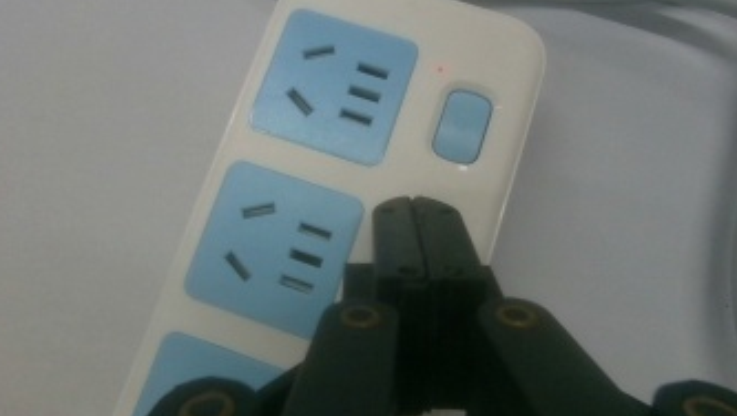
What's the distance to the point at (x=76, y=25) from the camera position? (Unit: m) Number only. 0.153
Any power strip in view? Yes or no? yes
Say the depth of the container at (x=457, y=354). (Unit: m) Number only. not in this picture
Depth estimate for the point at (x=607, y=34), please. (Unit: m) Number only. 0.148
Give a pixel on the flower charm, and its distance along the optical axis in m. not in frame
